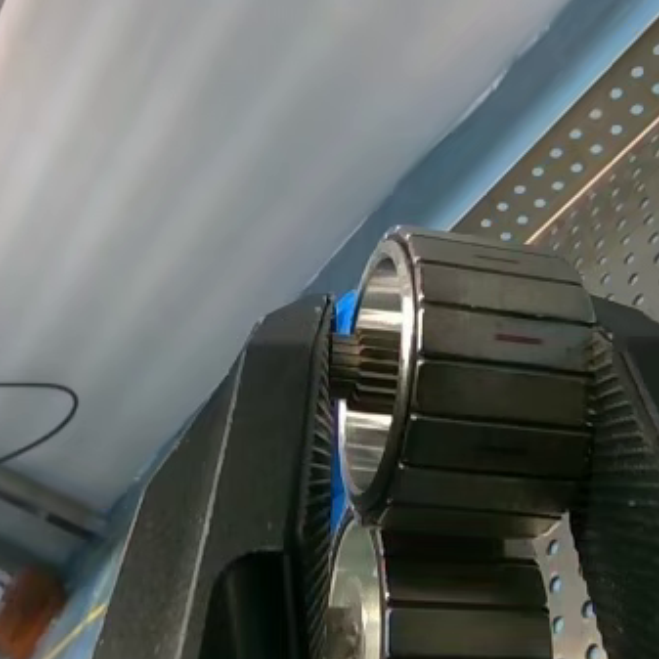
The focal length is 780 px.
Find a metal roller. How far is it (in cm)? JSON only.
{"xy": [460, 372], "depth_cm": 8.1}
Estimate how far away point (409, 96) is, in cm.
70.8
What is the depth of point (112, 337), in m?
0.948
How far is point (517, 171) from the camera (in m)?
0.472
